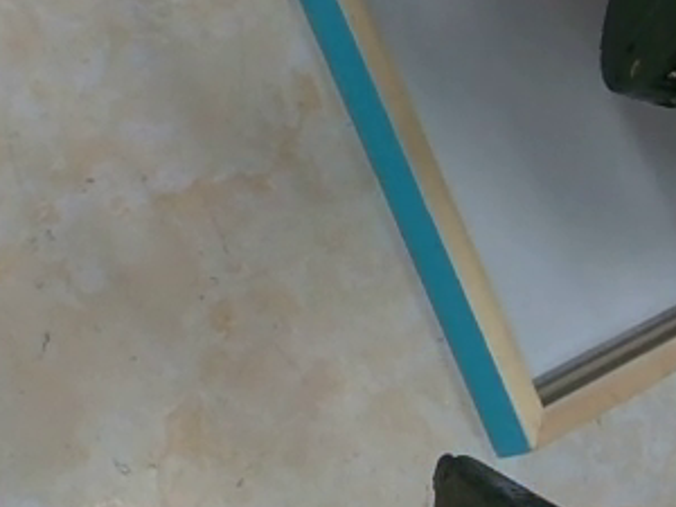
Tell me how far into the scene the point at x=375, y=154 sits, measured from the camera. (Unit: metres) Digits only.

0.436

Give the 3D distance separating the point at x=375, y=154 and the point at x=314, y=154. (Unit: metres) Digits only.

0.029

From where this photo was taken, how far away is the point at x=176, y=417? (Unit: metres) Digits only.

0.349

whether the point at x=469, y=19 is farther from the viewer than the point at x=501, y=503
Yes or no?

Yes.

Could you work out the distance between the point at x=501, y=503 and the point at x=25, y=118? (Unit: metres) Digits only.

0.275

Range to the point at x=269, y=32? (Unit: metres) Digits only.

0.429

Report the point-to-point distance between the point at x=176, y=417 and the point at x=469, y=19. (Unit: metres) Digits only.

0.256

